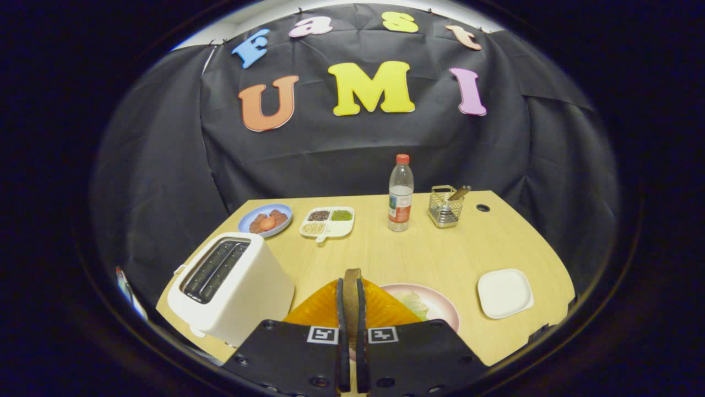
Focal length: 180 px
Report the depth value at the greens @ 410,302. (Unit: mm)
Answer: 264 mm
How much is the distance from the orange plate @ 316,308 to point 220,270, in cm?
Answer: 20.4 cm
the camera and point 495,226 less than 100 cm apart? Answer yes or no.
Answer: yes
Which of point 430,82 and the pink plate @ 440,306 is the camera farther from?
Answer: point 430,82
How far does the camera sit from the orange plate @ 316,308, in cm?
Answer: 8.8 cm
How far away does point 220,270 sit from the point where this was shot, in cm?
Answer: 18.1 cm
